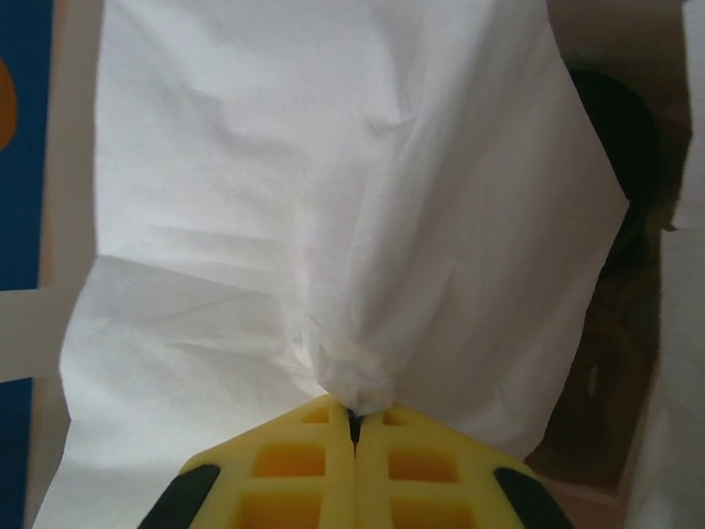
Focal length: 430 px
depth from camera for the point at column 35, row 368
~22.9 in
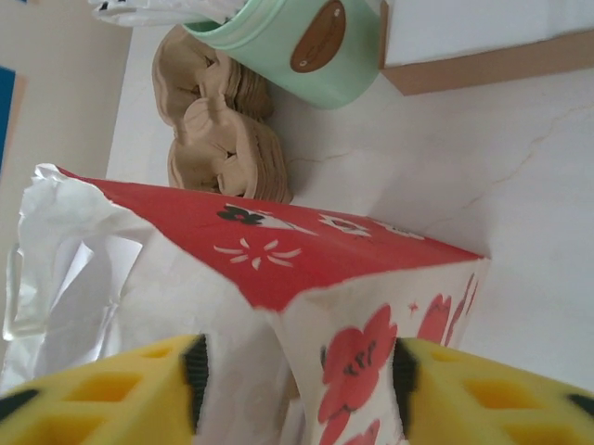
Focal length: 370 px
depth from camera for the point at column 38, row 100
~24.0 in
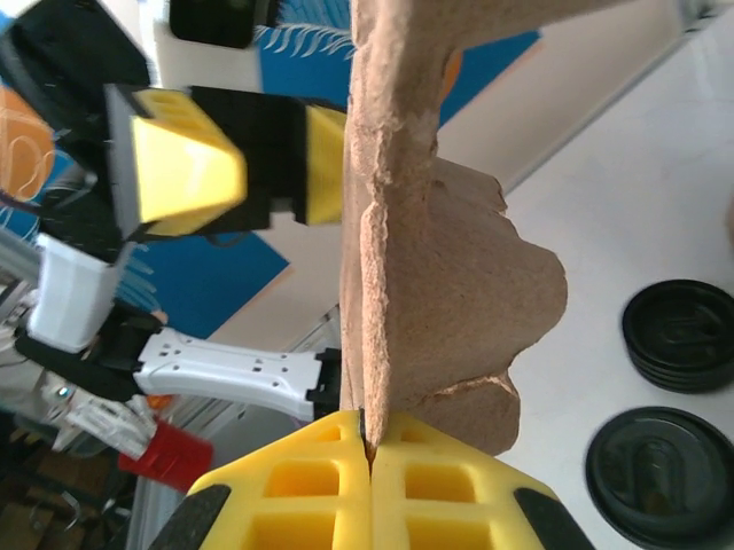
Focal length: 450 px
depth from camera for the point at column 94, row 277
~14.9 in
